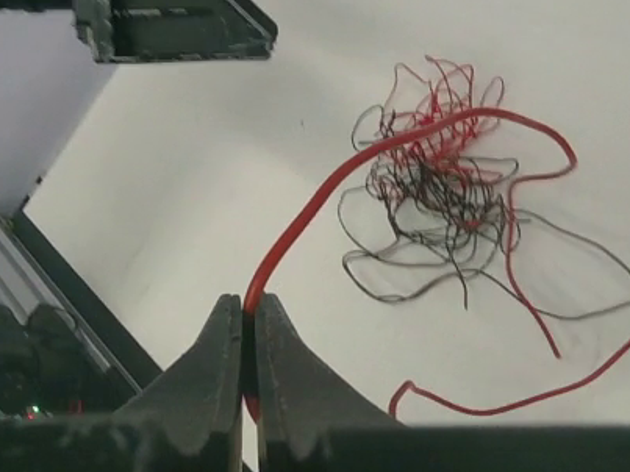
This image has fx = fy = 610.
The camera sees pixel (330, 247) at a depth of 53.6 centimeters.
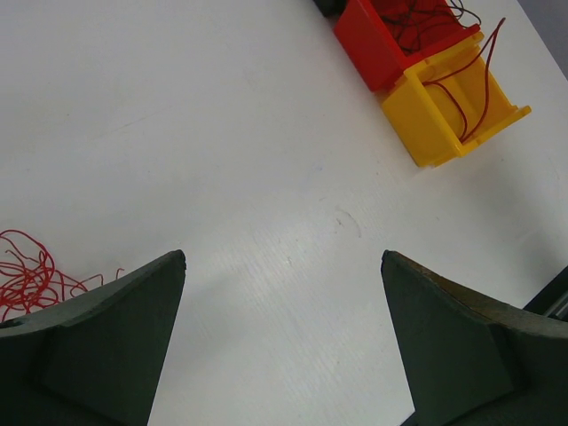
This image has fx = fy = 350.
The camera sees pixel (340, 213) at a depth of 42.0 centimeters.
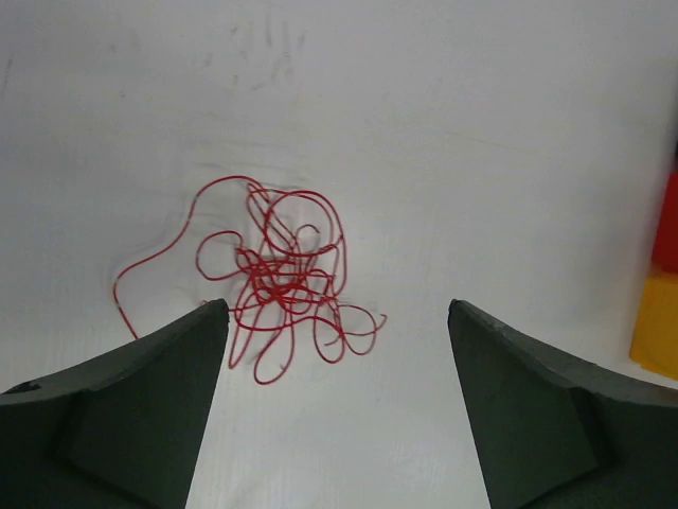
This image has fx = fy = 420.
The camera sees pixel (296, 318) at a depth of 27.2 centimeters.
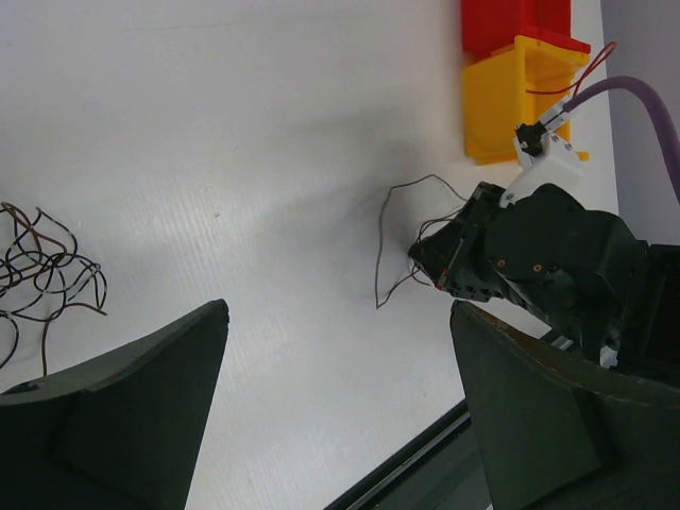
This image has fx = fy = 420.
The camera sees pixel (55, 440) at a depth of 6.0 centimeters.
